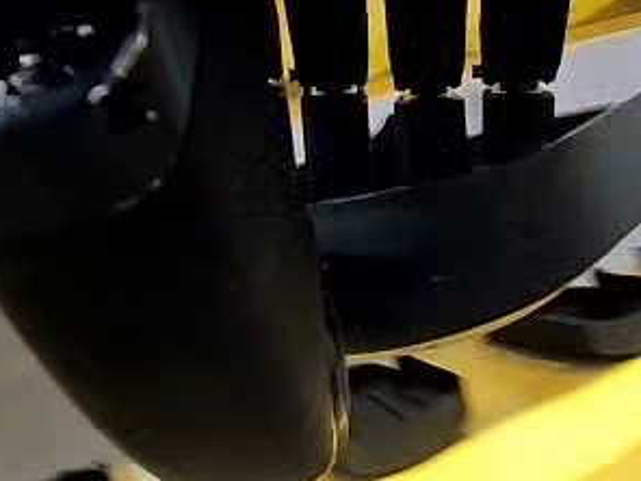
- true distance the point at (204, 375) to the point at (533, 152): 6 cm
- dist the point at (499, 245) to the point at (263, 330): 5 cm
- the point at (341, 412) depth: 9 cm
